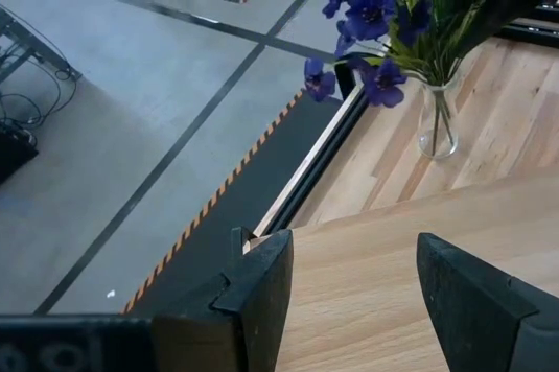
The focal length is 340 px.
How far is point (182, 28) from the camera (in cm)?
242.1
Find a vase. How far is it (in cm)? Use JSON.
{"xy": [437, 136], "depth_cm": 48.4}
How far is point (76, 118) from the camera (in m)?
2.26
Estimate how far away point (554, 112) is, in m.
0.49
